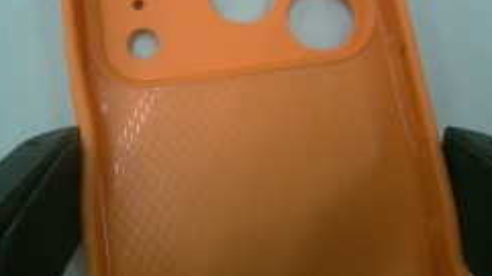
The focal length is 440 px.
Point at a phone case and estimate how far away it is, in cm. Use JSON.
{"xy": [274, 258], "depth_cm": 8.3}
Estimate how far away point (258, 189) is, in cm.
8.5
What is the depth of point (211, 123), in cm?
8.8
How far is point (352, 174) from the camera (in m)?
0.09
